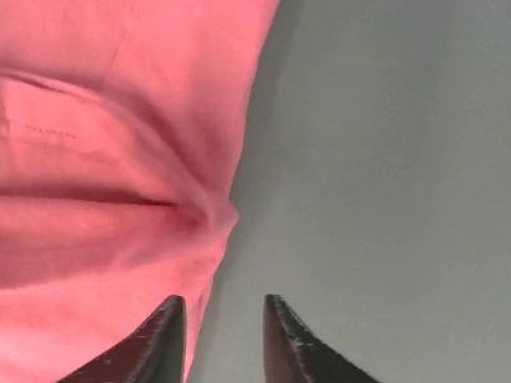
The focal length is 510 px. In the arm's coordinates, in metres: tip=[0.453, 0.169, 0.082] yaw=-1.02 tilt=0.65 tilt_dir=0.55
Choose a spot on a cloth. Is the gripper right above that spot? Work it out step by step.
Cloth: pixel (34, 79)
Spot straight below the gripper: (224, 259)
Error right in the picture ≈ -0.066 m
Error up in the picture ≈ 0.065 m
Picture right, in the arm's axes = (cos(yaw), sin(yaw)) = (cos(-1.02), sin(-1.02)) = (0.523, -0.852)
Picture up, in the arm's axes = (-sin(yaw), cos(yaw)) = (0.852, 0.523)
Move = error right × picture right + error up × picture up = -0.066 × (0.523, -0.852) + 0.065 × (0.852, 0.523) = (0.021, 0.090) m
Goal = tip + move = (0.453, 0.169) + (0.021, 0.090) = (0.474, 0.259) m
Length of the move = √(0.021² + 0.090²) = 0.092 m
Lined up (within 0.02 m)? 0.092 ≥ 0.02, so no
